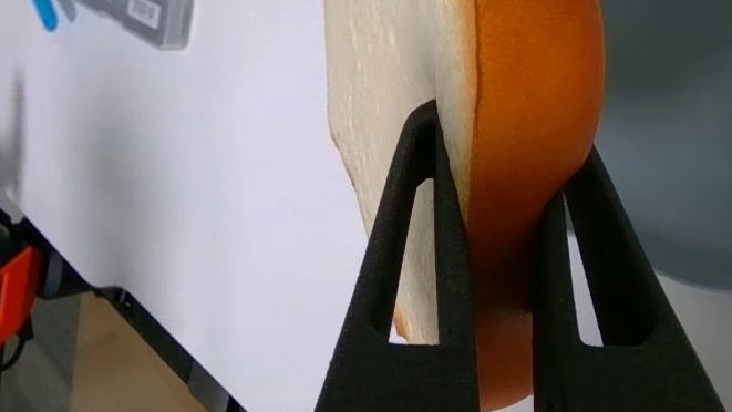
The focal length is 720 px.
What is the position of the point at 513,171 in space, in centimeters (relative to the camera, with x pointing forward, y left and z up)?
(10.2, -2.1, 0.5)

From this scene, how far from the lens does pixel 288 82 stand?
1.169ft

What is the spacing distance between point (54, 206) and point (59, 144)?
0.167 ft

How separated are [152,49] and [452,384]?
400 millimetres

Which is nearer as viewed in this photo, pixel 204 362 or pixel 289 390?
pixel 289 390

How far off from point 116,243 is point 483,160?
0.442 metres

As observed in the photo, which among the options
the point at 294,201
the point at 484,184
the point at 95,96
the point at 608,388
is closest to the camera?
the point at 608,388

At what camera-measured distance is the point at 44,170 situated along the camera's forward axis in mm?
572

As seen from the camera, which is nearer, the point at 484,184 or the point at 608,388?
the point at 608,388

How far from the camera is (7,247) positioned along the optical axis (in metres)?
0.614

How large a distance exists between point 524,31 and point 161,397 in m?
2.057

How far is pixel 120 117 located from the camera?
18.71 inches

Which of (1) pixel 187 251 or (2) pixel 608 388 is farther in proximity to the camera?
(1) pixel 187 251

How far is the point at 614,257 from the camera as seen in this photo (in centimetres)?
9.7

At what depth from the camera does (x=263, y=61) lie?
14.45 inches

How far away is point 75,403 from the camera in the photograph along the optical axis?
234.8cm

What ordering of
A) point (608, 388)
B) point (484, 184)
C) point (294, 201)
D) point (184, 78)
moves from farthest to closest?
point (184, 78) > point (294, 201) > point (484, 184) > point (608, 388)

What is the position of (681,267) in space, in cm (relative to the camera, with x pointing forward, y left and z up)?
(23.2, -10.4, -2.0)

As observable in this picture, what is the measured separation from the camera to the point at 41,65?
21.82 inches

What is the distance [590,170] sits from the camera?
106 millimetres

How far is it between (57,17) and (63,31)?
1.3 centimetres

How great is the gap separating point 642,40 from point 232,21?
22.5 centimetres

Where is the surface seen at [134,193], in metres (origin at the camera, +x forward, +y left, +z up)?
(0.476, 0.147, 0.009)
